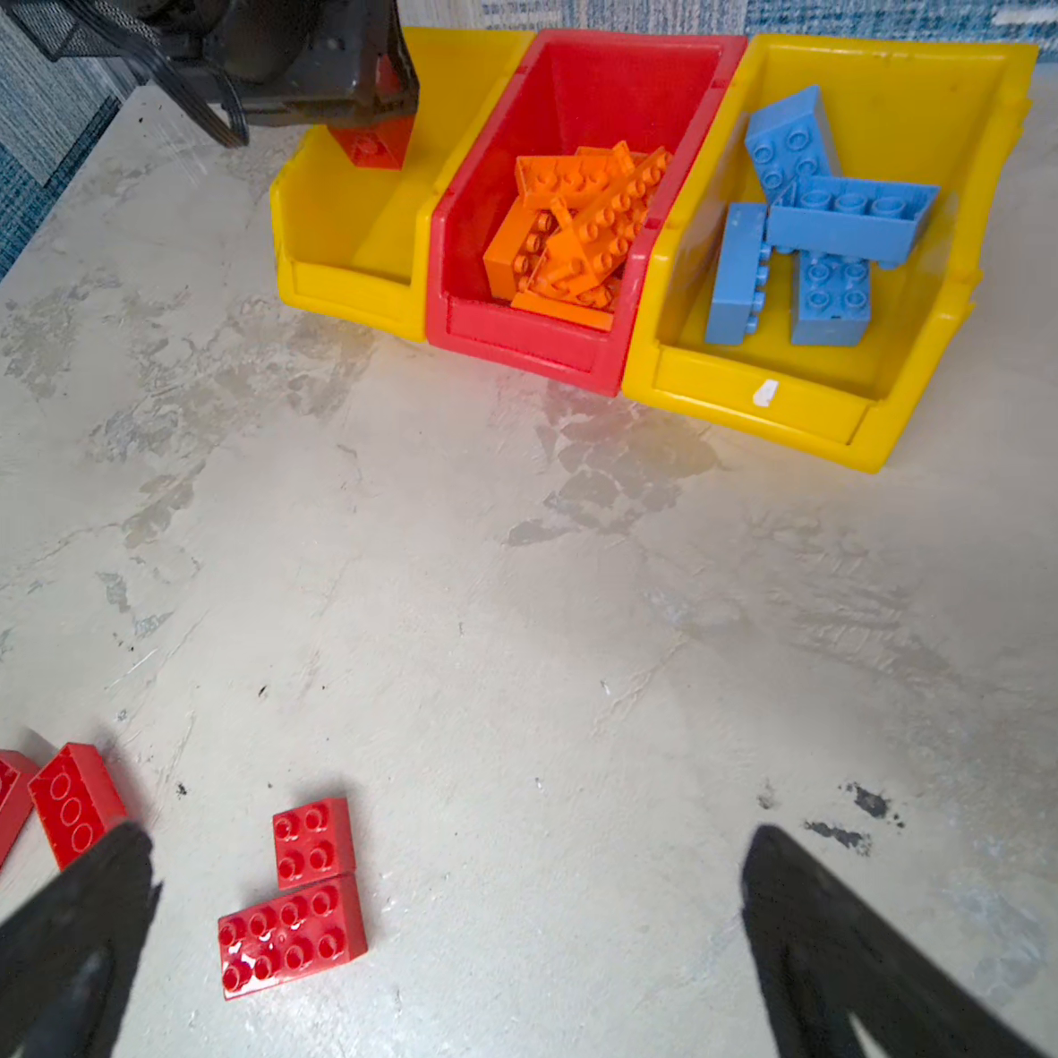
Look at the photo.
the small glossy red brick seen at (310,830), width
Answer in m.
=> 0.04
